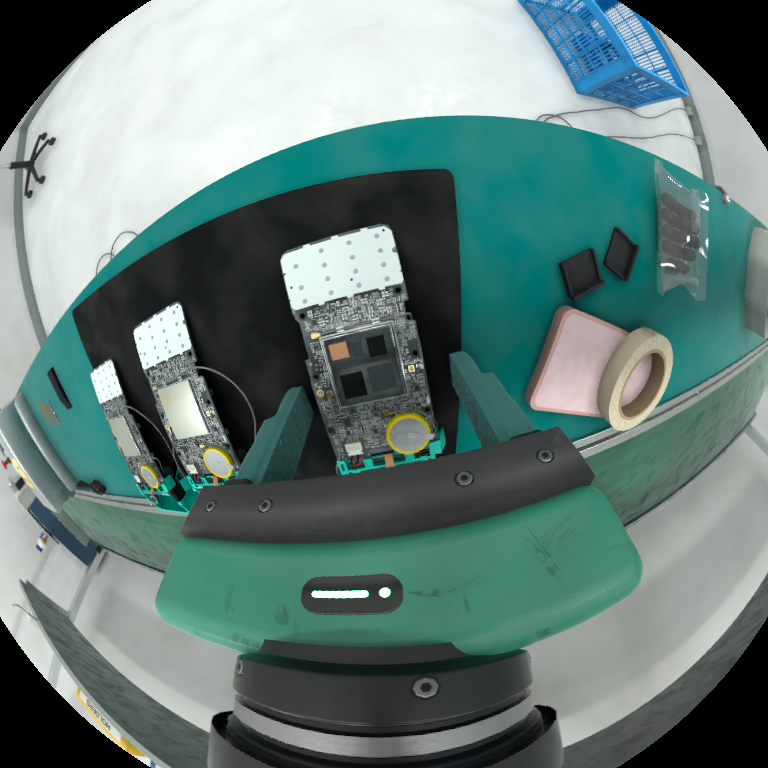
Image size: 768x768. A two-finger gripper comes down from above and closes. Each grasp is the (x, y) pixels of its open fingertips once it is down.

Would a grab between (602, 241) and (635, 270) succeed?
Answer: Yes

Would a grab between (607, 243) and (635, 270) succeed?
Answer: Yes

